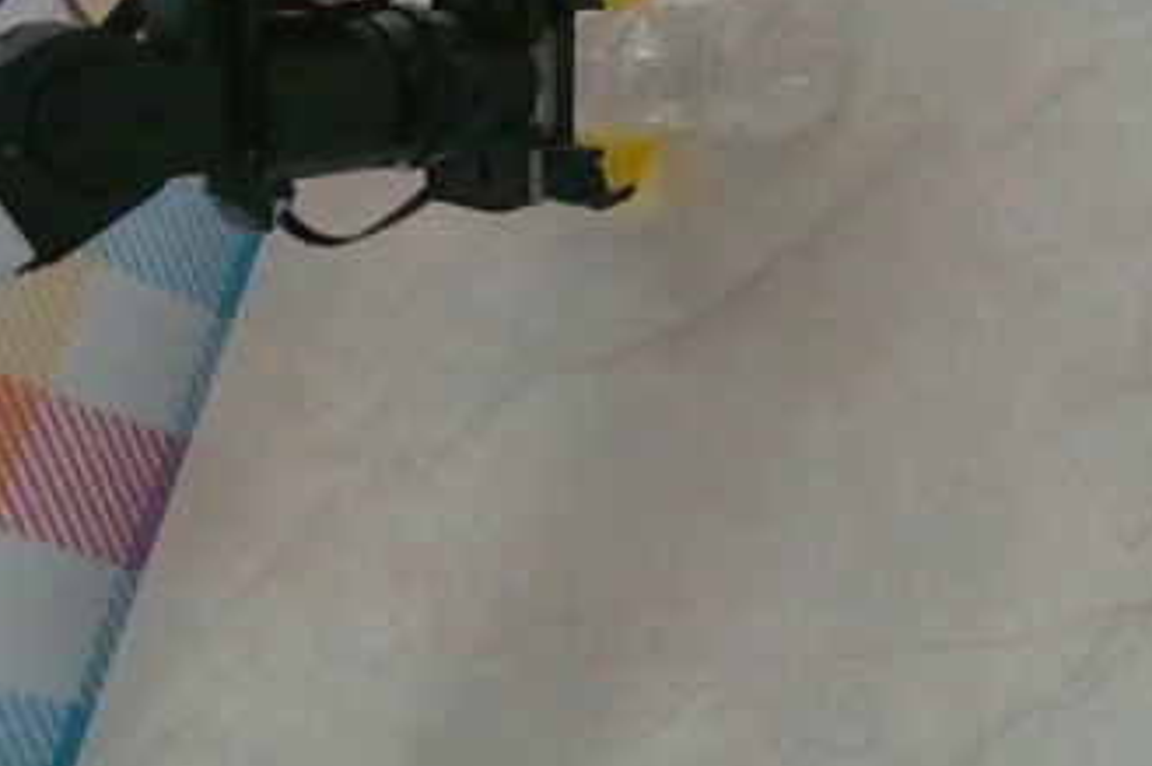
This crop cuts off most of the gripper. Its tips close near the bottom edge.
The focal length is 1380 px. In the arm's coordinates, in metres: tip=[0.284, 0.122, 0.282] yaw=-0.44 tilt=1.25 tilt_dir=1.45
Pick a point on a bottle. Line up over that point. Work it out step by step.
Bottle: at (747, 57)
Going straight down, the gripper lands: right of the image
Gap right in the image ≈ -0.151 m
Gap up in the image ≈ 0.342 m
Image right, in the arm's axes = (cos(yaw), sin(yaw)) = (cos(-0.44), sin(-0.44)) = (0.905, -0.426)
Image up, in the arm's axes = (-sin(yaw), cos(yaw)) = (0.426, 0.905)
Move = gap right · image right + gap up · image up = -0.151 · (0.905, -0.426) + 0.342 · (0.426, 0.905) = (0.009, 0.374) m
Target = tip + move = (0.284, 0.122) + (0.009, 0.374) = (0.293, 0.496) m
Distance to move = √(0.009² + 0.374²) = 0.374 m
Already lined up (within 0.02 m)? 0.374 ≥ 0.02, so no
